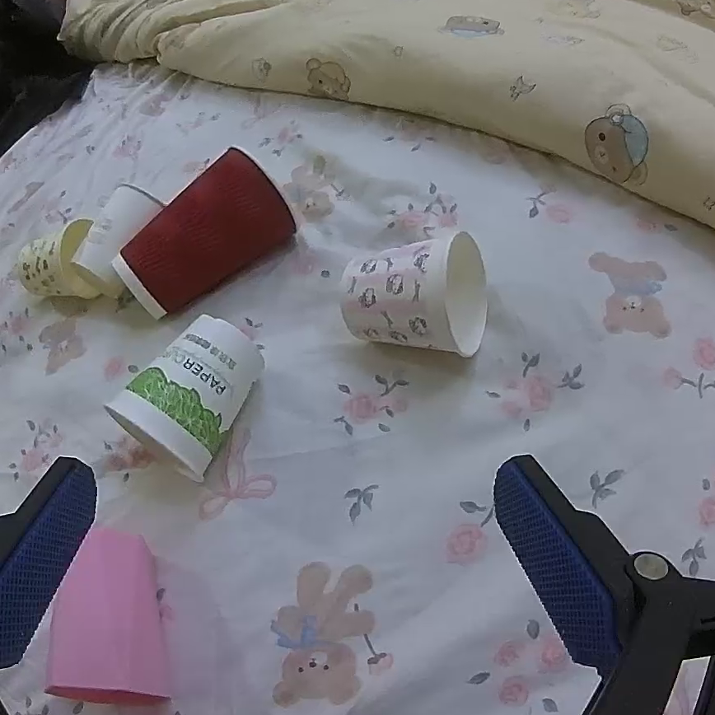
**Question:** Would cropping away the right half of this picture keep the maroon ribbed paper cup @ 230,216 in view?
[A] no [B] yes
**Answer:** B

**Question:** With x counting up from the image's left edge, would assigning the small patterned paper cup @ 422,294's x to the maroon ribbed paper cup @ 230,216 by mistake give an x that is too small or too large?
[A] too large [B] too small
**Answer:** A

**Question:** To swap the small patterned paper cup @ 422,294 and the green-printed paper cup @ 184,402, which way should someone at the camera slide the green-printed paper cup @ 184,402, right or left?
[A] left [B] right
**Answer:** B

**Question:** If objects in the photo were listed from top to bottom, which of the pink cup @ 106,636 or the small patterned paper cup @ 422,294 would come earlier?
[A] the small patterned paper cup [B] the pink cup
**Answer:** A

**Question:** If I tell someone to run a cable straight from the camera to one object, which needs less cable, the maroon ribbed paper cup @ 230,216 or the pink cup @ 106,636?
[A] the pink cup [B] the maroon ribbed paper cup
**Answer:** A

